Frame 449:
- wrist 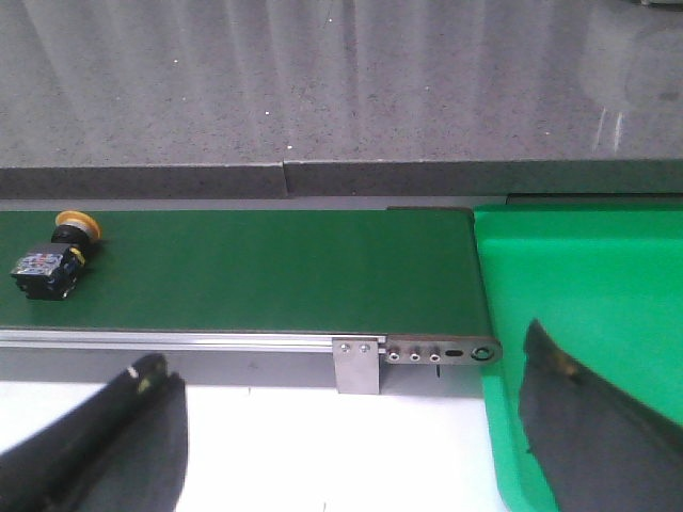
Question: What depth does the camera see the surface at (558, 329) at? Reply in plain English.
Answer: From the lens, the surface at (558, 329) is about 456 mm away.

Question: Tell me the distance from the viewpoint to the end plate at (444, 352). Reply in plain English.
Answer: Relative to the camera, the end plate at (444, 352) sits at a depth of 374 mm.

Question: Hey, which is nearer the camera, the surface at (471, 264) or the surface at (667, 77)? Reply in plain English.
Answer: Of the two, the surface at (471, 264) and the surface at (667, 77), the one nearest the camera is the surface at (471, 264).

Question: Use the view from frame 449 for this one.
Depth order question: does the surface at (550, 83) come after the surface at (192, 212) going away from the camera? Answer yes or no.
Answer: yes

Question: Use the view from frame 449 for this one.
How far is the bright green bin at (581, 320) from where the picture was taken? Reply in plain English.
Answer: Measured from the camera, the bright green bin at (581, 320) is 461 mm away.

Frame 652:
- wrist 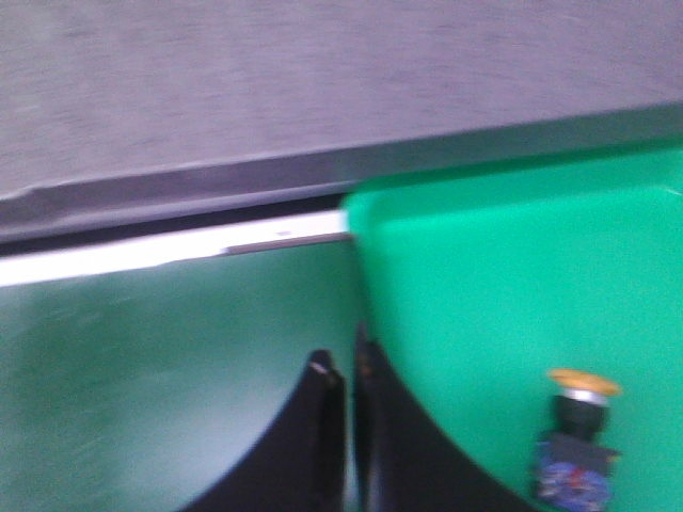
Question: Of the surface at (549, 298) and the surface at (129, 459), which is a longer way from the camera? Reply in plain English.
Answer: From the camera's viewpoint, the farther of the surface at (549, 298) and the surface at (129, 459) is the surface at (549, 298).

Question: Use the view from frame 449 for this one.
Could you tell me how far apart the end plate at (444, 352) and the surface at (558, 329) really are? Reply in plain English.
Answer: The end plate at (444, 352) and the surface at (558, 329) are 141 mm apart.

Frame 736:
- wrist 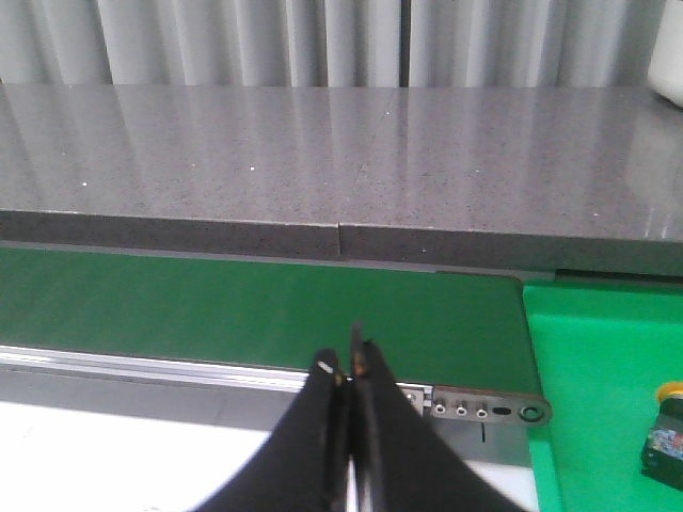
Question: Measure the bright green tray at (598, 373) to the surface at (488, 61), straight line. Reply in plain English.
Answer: The surface at (488, 61) lies at a distance from the bright green tray at (598, 373) of about 781 mm.

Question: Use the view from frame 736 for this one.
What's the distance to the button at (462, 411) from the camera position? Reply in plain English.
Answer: The button at (462, 411) sits 377 mm from the camera.

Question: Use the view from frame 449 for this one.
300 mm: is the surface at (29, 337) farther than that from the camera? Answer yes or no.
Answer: yes

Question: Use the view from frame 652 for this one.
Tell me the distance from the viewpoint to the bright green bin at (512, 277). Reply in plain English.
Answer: The z-distance from the camera to the bright green bin at (512, 277) is 358 mm.

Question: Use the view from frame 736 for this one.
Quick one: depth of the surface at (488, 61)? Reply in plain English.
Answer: The distance from the camera to the surface at (488, 61) comes out to 1082 mm.

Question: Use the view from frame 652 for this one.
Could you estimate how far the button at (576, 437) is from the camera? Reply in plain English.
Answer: The distance from the camera to the button at (576, 437) comes out to 291 mm.

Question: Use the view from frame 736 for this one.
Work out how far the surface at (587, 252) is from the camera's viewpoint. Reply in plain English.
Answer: Seen from the camera, the surface at (587, 252) lies at a depth of 515 mm.

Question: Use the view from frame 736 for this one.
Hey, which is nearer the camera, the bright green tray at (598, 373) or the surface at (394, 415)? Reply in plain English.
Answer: Depth-wise, of the bright green tray at (598, 373) and the surface at (394, 415), the nearer is the surface at (394, 415).

